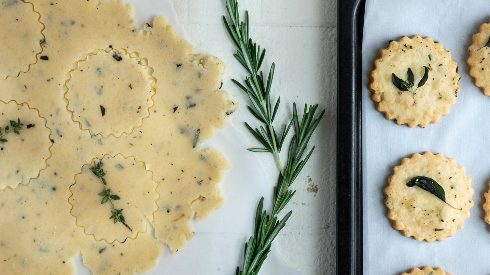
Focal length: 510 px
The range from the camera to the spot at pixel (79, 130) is 0.323 m.
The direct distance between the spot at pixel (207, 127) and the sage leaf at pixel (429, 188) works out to 0.143 m.
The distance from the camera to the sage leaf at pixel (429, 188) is 0.306 m.
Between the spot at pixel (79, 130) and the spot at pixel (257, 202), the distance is 0.123 m.
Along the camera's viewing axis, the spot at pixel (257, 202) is 0.325 m out.
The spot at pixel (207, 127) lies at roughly 0.325 m from the camera.
